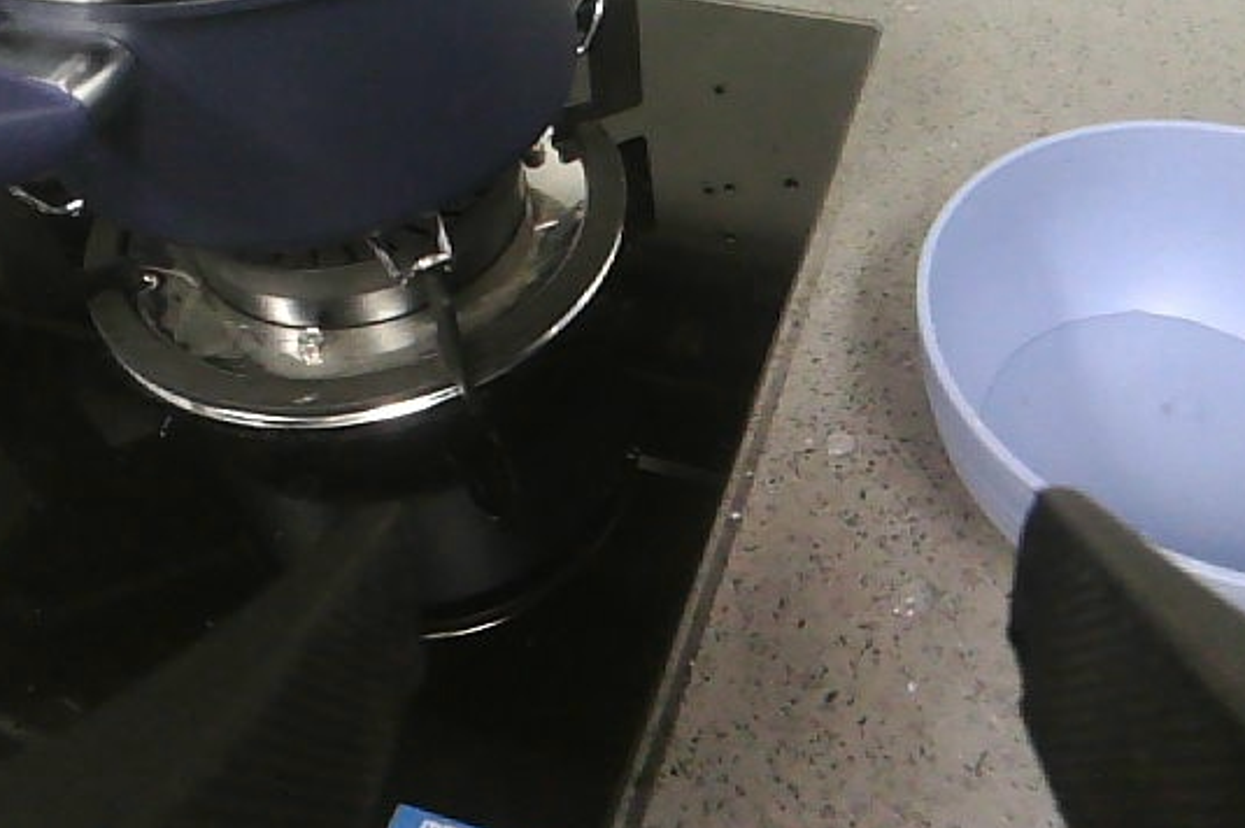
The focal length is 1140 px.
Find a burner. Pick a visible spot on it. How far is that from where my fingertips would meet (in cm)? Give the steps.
Where the fingertips would meet: at (732, 578), depth ≈ 11.7 cm
Burner: at (306, 338), depth ≈ 35.4 cm
Forward = object depth − fingertip depth = 35.4 − 11.7 = 23.7 cm
Right of the fingertips ≈ -13.1 cm
Down from the fingertips ≈ -1.0 cm
Total distance = √(forward² + right² + down²) = √(23.7² + (-13.1)² + (-1.0)²) = 27.1 cm
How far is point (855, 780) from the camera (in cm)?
27.2
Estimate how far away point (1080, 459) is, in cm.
32.6
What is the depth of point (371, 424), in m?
0.341
